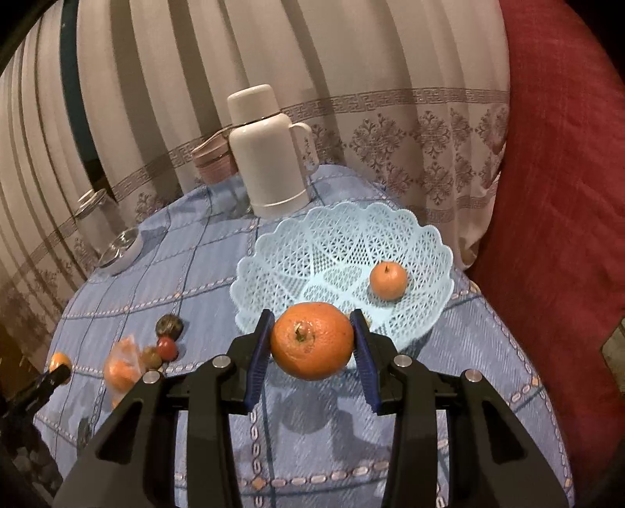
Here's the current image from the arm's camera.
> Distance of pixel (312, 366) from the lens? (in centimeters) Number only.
9.1
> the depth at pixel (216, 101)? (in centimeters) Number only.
46.7
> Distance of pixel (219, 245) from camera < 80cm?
yes
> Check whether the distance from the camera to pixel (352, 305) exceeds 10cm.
yes
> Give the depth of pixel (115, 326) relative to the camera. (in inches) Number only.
11.9
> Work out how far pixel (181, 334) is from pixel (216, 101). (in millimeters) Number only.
520
